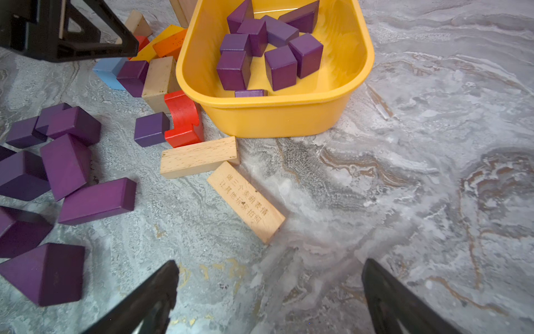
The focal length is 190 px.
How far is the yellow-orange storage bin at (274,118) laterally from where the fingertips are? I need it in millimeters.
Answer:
5 right
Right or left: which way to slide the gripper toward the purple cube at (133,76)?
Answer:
left
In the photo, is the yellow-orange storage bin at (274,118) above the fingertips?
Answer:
Yes.
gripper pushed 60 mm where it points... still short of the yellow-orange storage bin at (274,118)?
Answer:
Yes.
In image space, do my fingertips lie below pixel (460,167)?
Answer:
Yes.
